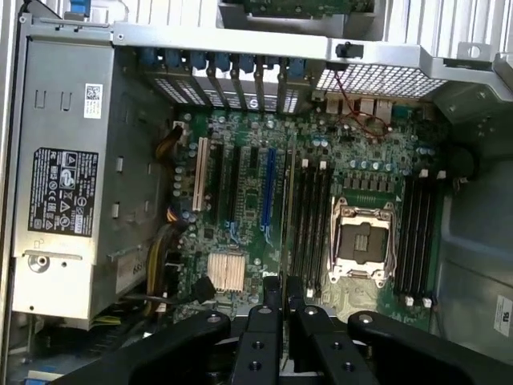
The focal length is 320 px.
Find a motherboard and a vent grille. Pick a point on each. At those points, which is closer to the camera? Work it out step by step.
Motherboard: at (301, 196), depth ≈ 37.2 cm
Vent grille: at (378, 80), depth ≈ 29.0 cm
Depths: 29.0 < 37.2
Closer to the camera: vent grille
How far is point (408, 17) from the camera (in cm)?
38.5
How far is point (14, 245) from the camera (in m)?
0.236
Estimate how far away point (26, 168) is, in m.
0.234
